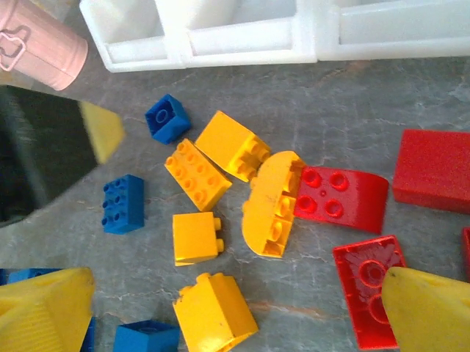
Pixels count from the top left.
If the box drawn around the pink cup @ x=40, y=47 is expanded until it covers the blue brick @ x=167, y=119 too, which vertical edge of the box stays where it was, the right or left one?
Left

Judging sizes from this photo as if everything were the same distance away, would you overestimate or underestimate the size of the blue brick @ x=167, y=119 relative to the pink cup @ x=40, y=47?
Overestimate

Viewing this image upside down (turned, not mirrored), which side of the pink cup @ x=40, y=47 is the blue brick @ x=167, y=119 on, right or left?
Left

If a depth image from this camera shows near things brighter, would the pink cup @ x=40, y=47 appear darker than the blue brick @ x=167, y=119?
Yes

